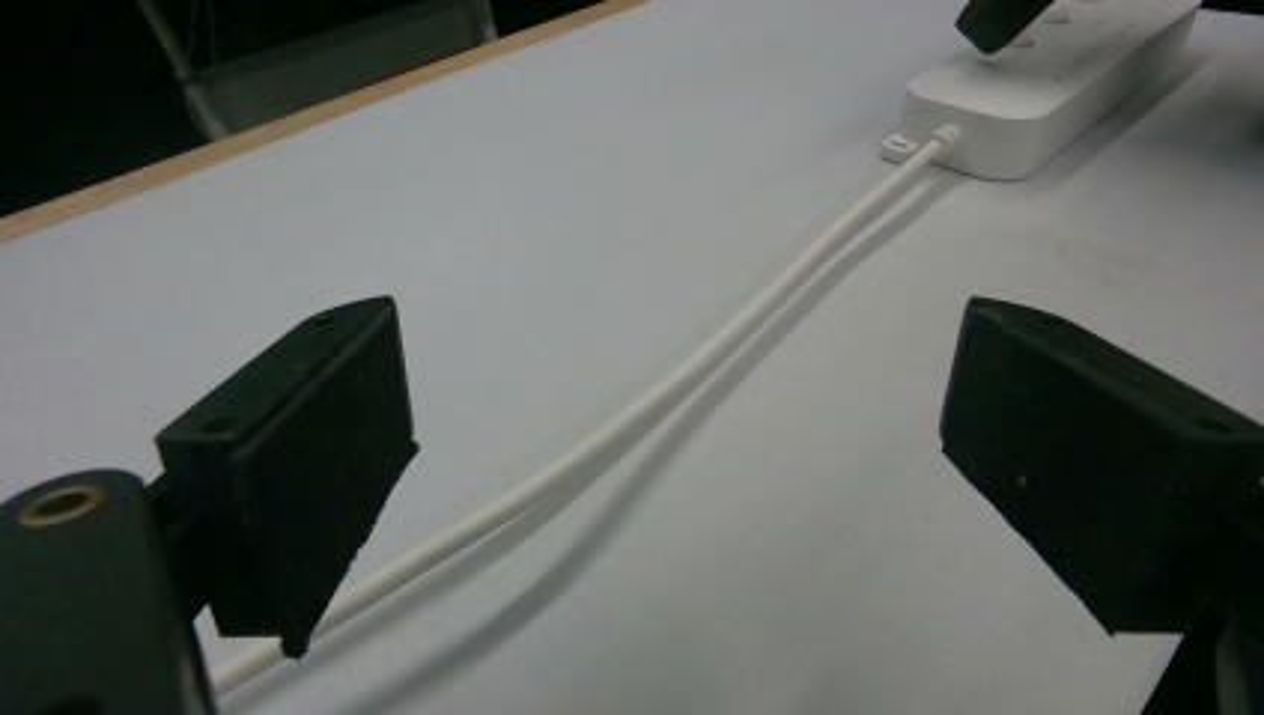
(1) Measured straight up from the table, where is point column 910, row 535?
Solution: 0.000 metres
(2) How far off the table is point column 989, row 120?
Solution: 0.028 metres
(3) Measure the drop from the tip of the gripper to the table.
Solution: 0.088 metres
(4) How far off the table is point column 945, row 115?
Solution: 0.026 metres
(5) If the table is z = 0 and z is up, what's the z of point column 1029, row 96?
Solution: 0.031 metres
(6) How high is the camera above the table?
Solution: 0.166 metres
